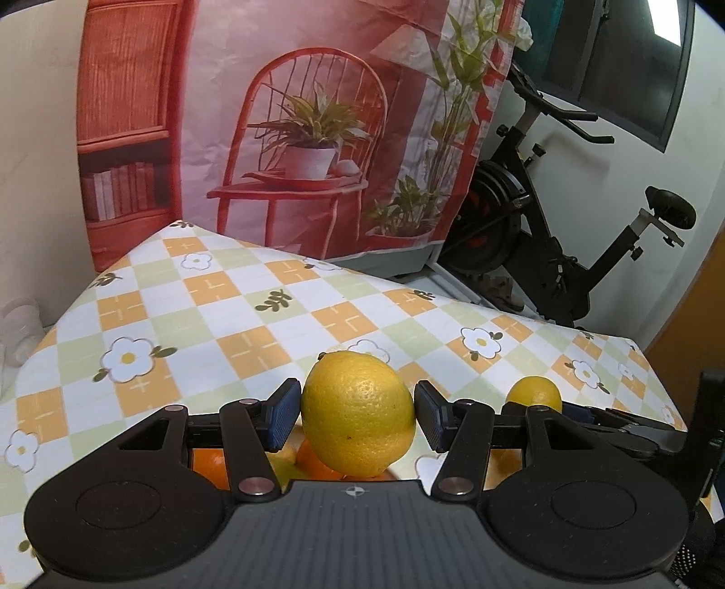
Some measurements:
1. I need to know: is pixel [145, 190] nearer the camera than the yellow lemon at [357, 412] is? True or false?
false
2. I need to know: is pixel [423, 445] nearer the camera than pixel [490, 364] is? True or false?
true
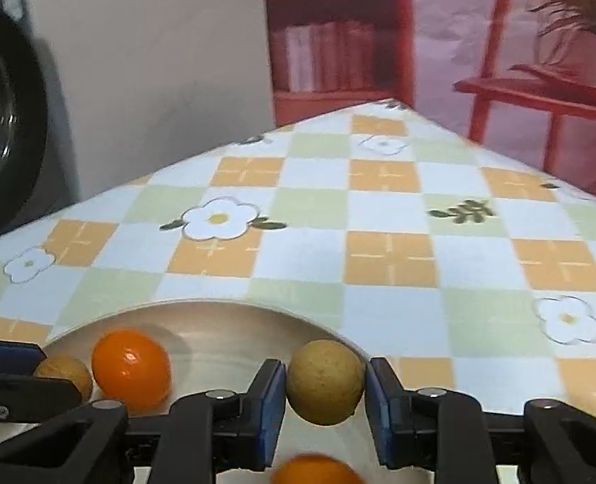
3. I need to know: is the small yellow-brown round fruit at [326, 391] nearer the camera than the plate at [221, 327] is? True or false?
true
4. I need to know: is pixel [123, 30] nearer the camera than pixel [447, 308] is? True or false?
false
